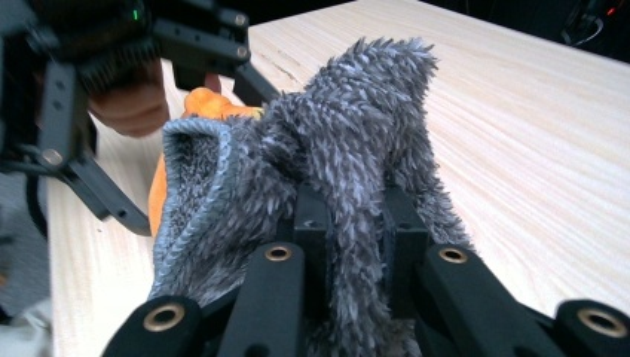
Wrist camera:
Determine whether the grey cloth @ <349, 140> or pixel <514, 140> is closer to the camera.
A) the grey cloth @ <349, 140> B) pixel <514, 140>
A
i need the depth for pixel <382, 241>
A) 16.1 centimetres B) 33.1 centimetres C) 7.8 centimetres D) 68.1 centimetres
C
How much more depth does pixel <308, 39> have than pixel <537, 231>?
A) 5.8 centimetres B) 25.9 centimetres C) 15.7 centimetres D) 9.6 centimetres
B
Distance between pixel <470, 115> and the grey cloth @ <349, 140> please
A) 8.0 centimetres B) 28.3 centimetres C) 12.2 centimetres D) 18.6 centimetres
B
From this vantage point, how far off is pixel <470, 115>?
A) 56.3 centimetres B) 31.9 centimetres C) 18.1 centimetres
B
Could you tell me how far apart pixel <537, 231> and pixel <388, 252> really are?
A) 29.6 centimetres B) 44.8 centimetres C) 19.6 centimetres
C
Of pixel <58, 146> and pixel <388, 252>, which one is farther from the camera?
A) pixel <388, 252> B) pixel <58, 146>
B
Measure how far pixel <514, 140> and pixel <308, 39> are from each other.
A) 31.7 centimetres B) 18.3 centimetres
A
